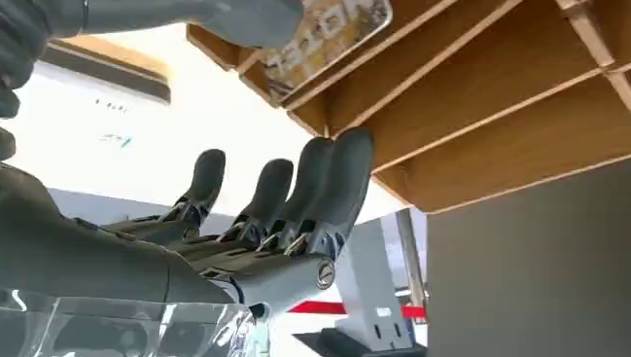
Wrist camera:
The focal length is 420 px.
Point (480, 172) and the printed card at pixel (330, 2): which of them is farther from the lens?
point (480, 172)
